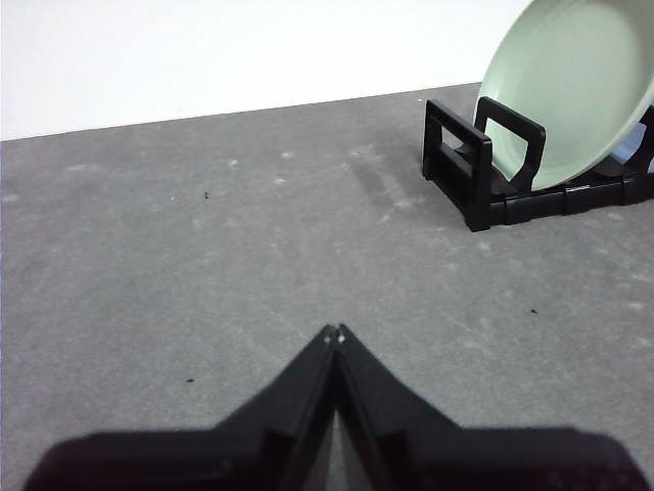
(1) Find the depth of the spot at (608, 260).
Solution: In camera coordinates, the spot at (608, 260) has a depth of 343 mm.
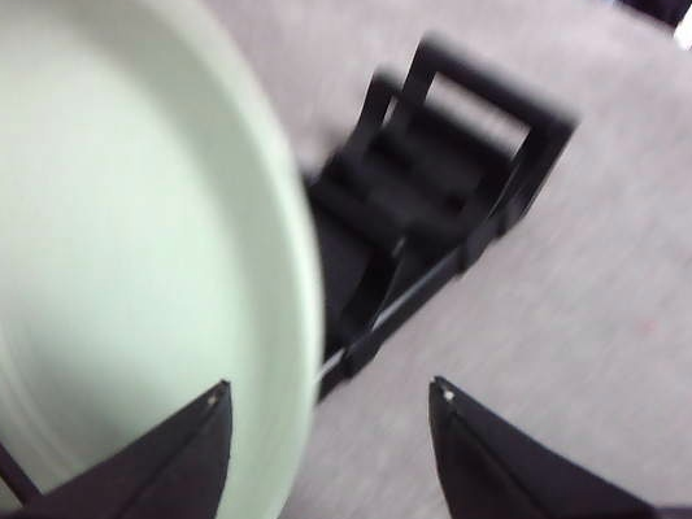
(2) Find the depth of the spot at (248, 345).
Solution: In camera coordinates, the spot at (248, 345) has a depth of 179 mm.
